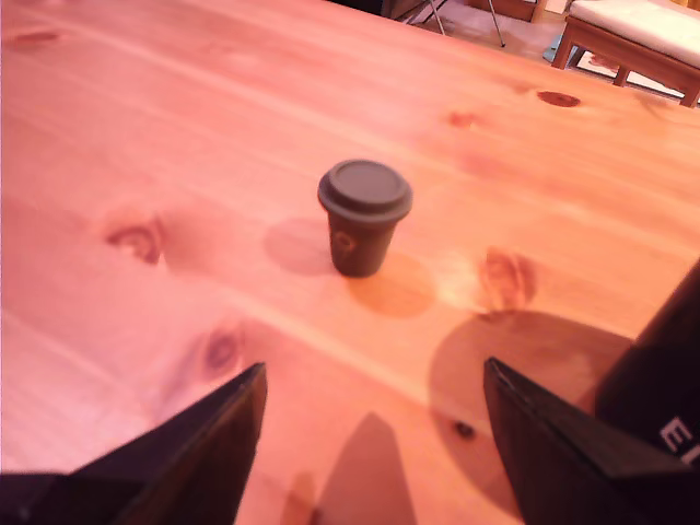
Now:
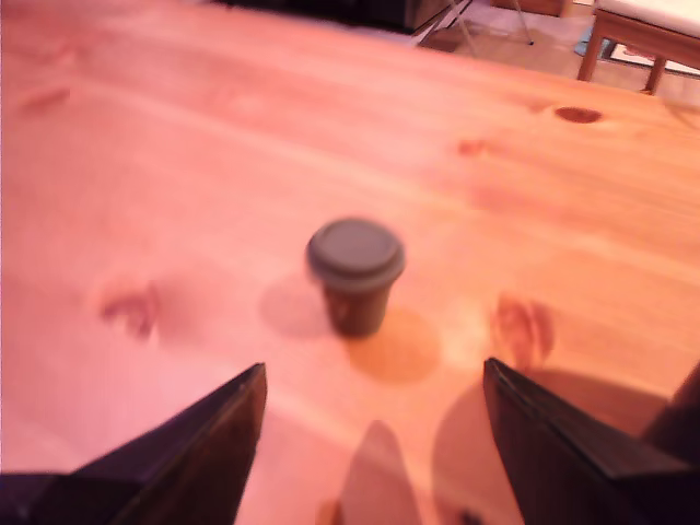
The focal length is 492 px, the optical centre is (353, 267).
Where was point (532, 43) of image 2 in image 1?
[503, 45]
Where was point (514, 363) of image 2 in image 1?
[501, 304]
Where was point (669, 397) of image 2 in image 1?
[634, 338]
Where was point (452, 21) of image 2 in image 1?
[427, 16]
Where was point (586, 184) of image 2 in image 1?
[566, 159]
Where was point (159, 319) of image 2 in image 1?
[165, 249]
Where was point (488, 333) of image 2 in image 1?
[478, 278]
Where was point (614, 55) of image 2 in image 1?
[580, 63]
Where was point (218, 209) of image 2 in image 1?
[219, 154]
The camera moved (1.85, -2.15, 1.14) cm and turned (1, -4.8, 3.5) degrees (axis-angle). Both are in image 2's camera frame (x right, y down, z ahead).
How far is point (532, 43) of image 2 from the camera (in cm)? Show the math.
Match in image 1: (503, 45)
Lens distortion: small
Without the rotation = (503, 45) rotated by (-1, 4.8, -3.5) degrees = (534, 39)
Disparity in y = 39 - 43 = -4 px, too small to triangulate
Depth: about 230.1 cm
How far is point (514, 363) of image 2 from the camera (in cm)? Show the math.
Match in image 1: (501, 304)
Lens distortion: small
Without the rotation = (501, 304) rotated by (-1, 4.8, -3.5) degrees = (550, 303)
Disparity in y = 303 - 363 = -60 px
Pixels from centre = 303 - 267 = 36 px
Depth = (focal length * move down - pixels from centre * move ahead) / disparity = (492 * (-2.15) - 36 * 1.14) / (-60) = (-1057.8 - 41.04) / (-60) = -1098.84 / (-60) = 18.3 cm
